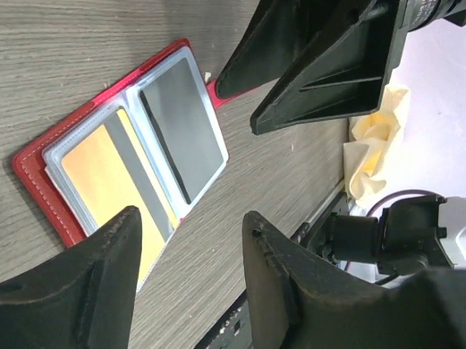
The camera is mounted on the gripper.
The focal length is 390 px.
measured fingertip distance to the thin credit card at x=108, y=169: 7.1 centimeters
